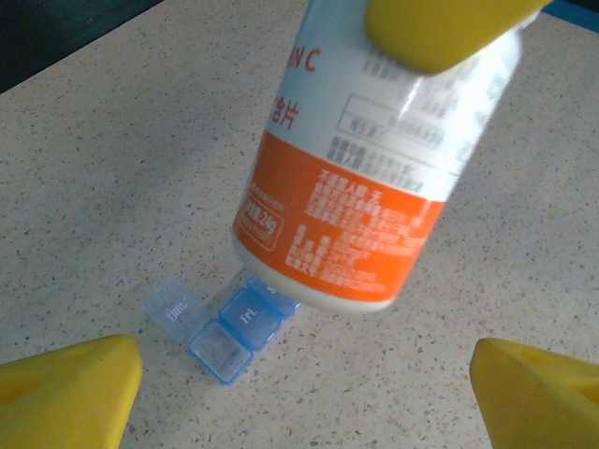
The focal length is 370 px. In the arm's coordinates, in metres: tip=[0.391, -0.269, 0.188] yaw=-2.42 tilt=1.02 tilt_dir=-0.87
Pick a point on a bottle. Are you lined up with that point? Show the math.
Bottle: at (369, 139)
Where the gripper would land, going straight down: (295, 411)
Gap right in the picture ~ 0.008 m
Gap up in the picture ~ 0.026 m
Picture right, in the arm's axes = (cos(yaw), sin(yaw)) = (cos(-2.42), sin(-2.42)) = (-0.751, -0.661)
Picture up, in the arm's axes = (-sin(yaw), cos(yaw)) = (0.661, -0.751)
Move = gap right * picture right + gap up * picture up = 0.008 * (-0.751, -0.661) + 0.026 * (0.661, -0.751) = (0.011, -0.025) m
Target = tip + move = (0.391, -0.269) + (0.011, -0.025) = (0.402, -0.294) m
Length of the move = sqrt(0.011**2 + (-0.025)**2) = 0.027 m
Lined up (within 0.02 m)? 0.027 >= 0.02, so no
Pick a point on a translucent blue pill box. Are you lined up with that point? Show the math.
Translucent blue pill box: at (223, 343)
Where the gripper would land, going straight down: (295, 411)
Gap right in the picture ~ -0.049 m
Gap up in the picture ~ 0.038 m
Picture right, in the arm's axes = (cos(yaw), sin(yaw)) = (cos(-2.42), sin(-2.42)) = (-0.751, -0.661)
Picture up, in the arm's axes = (-sin(yaw), cos(yaw)) = (0.661, -0.751)
Move = gap right * picture right + gap up * picture up = -0.049 * (-0.751, -0.661) + 0.038 * (0.661, -0.751) = (0.062, 0.004) m
Target = tip + move = (0.391, -0.269) + (0.062, 0.004) = (0.453, -0.265) m
Length of the move = sqrt(0.062**2 + 0.004**2) = 0.062 m
Lined up (within 0.02 m)? 0.062 >= 0.02, so no
